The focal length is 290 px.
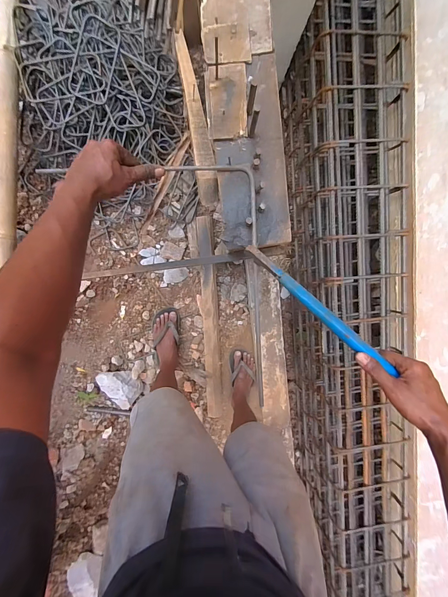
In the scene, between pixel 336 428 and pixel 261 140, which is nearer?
pixel 261 140

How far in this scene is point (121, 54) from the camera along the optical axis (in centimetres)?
105.7

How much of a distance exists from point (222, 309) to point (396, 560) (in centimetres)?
115.0

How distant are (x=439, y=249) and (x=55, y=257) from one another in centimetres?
105.7

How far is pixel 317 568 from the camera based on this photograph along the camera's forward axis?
0.52m

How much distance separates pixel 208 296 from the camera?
1.29 m

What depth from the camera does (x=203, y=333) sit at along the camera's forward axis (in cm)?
133.1

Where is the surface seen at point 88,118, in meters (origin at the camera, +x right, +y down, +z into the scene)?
(-0.494, -0.655, 1.073)

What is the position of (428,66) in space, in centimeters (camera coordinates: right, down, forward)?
(60.9, -68.9, 87.7)

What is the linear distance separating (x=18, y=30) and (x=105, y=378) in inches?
51.43

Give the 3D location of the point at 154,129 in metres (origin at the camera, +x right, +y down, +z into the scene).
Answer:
(-0.266, -0.645, 1.126)

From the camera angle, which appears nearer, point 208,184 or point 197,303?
point 208,184

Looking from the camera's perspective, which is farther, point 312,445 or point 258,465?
point 312,445

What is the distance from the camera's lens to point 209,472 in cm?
63.3

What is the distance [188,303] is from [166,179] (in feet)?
2.22

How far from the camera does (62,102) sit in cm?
104.3

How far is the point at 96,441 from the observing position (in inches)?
50.37

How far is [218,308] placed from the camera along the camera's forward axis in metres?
1.34

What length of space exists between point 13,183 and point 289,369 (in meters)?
1.29

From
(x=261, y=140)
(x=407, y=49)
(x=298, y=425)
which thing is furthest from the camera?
(x=298, y=425)

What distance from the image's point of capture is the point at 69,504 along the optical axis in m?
1.22

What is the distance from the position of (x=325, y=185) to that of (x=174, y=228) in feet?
2.06

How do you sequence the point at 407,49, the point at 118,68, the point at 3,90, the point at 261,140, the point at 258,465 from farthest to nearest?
the point at 118,68 > the point at 3,90 > the point at 407,49 > the point at 258,465 > the point at 261,140
